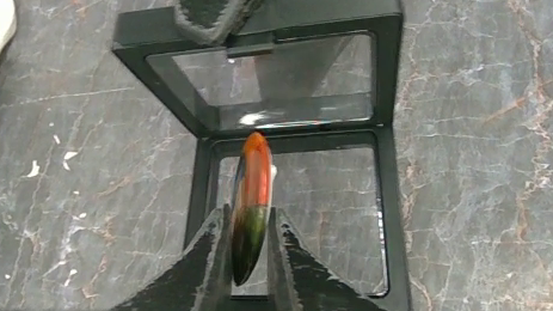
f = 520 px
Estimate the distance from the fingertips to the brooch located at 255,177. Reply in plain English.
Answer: Measured from the fingertips, the brooch located at 255,177 is 14 mm away.
